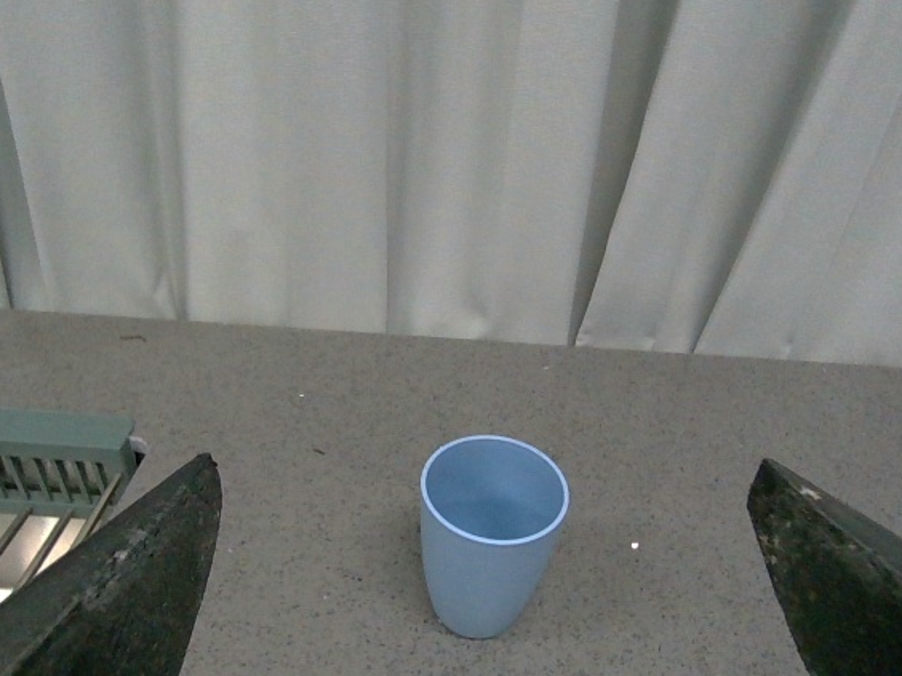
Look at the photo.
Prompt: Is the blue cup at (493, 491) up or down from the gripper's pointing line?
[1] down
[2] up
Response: 1

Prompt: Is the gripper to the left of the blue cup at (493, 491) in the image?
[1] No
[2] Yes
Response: 2

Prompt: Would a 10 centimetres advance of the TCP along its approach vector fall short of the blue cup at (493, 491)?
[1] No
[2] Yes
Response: 2

